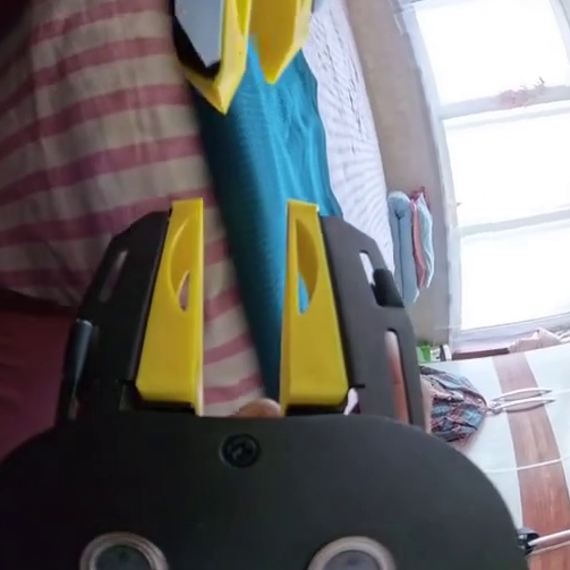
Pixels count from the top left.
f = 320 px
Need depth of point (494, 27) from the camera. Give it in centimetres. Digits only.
175.3
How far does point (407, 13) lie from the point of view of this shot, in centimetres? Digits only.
176.5
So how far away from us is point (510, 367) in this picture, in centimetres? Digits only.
207.0
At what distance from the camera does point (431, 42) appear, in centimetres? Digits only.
194.3
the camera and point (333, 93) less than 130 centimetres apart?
Yes.
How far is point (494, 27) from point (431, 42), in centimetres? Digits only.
62.4
